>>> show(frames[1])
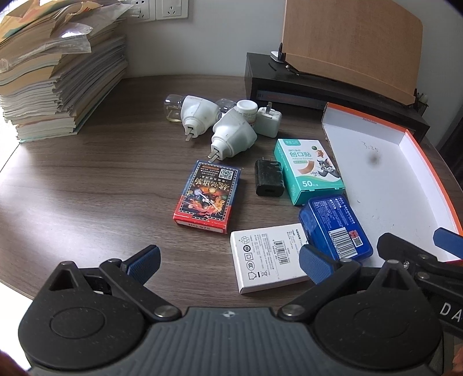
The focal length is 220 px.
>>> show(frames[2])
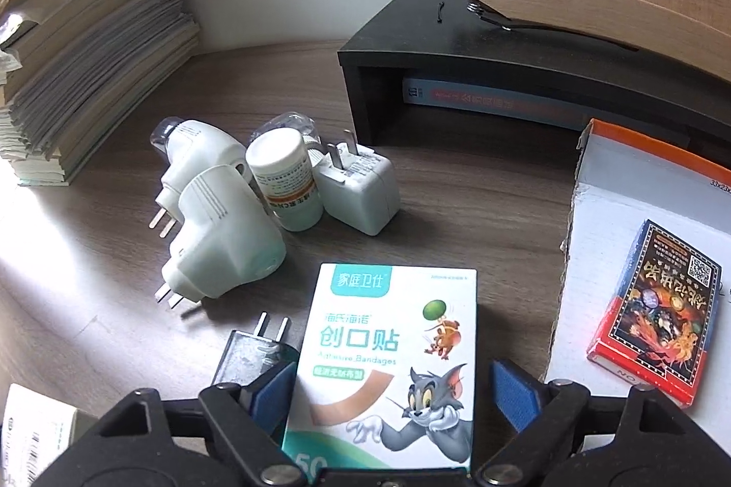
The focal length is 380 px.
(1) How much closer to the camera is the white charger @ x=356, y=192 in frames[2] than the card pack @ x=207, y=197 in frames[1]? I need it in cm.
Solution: 5.7 cm
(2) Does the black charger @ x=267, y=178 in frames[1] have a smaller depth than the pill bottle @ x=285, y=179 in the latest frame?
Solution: No
